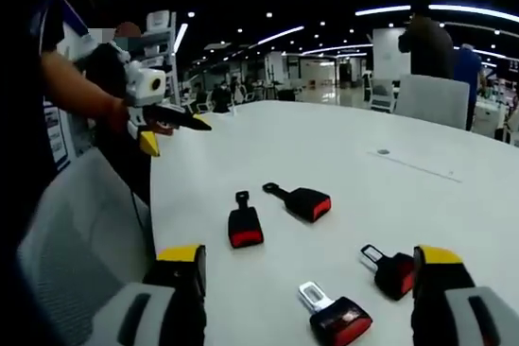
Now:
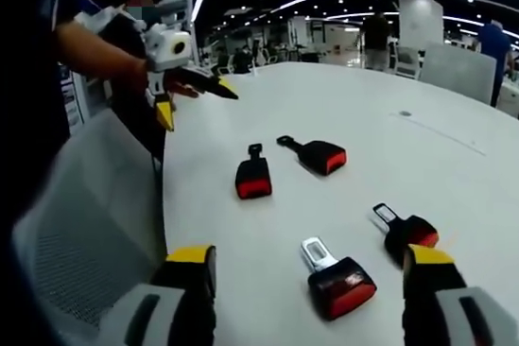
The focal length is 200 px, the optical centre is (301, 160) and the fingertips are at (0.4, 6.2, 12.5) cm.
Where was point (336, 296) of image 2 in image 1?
[337, 331]
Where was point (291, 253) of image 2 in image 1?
[290, 298]
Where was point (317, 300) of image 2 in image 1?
[320, 336]
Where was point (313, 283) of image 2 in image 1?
[315, 322]
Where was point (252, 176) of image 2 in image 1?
[244, 226]
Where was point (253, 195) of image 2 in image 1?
[246, 243]
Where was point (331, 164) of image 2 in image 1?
[317, 211]
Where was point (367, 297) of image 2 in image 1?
[365, 328]
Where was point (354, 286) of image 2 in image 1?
[352, 321]
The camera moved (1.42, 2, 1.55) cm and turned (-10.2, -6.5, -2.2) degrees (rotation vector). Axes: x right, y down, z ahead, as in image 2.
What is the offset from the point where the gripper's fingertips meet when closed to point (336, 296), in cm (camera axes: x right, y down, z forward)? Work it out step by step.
Same point in image 1: (337, 331)
Lens distortion: too large to triangulate
Depth ≈ 13.0 cm
Right of the camera ≈ 2.7 cm
Down from the camera ≈ 10.8 cm
From the fingertips = (right, down, depth) - fingertips = (2.7, 10.8, 13.0) - (0.4, 6.2, 12.5) = (2.3, 4.6, 0.5) cm
Between the fingers? no
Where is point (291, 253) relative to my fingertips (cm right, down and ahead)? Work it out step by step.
Same point in image 1: (290, 298)
Lens distortion: too large to triangulate
Depth ≈ 19.8 cm
Right of the camera ≈ -1.1 cm
Down from the camera ≈ 10.0 cm
From the fingertips = (right, down, depth) - fingertips = (-1.1, 10.0, 19.8) - (0.4, 6.2, 12.5) = (-1.5, 3.8, 7.3) cm
Between the fingers? no
